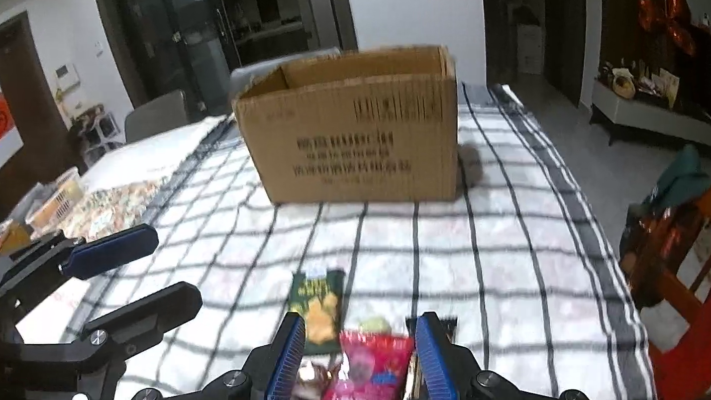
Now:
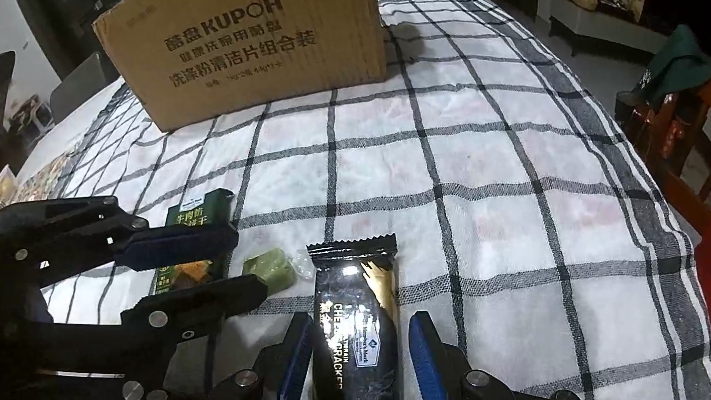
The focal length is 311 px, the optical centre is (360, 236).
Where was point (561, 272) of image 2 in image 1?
[548, 346]
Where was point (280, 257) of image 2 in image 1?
[383, 322]
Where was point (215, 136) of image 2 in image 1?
[324, 221]
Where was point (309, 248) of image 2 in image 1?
[402, 319]
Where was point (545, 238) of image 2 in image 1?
[542, 325]
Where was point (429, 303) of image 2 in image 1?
hidden
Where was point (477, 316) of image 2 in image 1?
[496, 366]
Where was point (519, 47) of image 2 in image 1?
[552, 176]
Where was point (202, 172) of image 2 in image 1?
[316, 249]
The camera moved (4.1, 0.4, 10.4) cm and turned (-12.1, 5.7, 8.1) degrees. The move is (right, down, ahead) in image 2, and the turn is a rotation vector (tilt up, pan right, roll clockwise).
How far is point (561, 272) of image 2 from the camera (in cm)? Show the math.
Match in image 1: (548, 346)
Lens distortion: too large to triangulate
Estimated depth: about 12.6 cm
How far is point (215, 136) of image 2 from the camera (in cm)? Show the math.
Match in image 1: (324, 221)
Lens distortion: too large to triangulate
Estimated depth: about 23.7 cm
